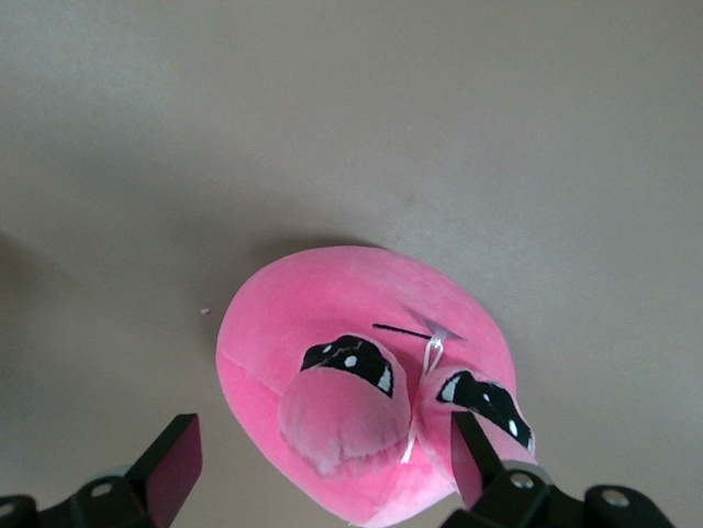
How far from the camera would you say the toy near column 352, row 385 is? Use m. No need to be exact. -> 0.16 m
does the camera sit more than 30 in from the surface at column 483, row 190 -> no
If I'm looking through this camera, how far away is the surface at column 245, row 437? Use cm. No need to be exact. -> 33 cm
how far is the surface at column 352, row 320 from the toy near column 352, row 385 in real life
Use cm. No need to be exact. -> 5 cm
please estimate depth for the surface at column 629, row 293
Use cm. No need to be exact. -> 33 cm
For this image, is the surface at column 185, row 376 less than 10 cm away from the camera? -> no
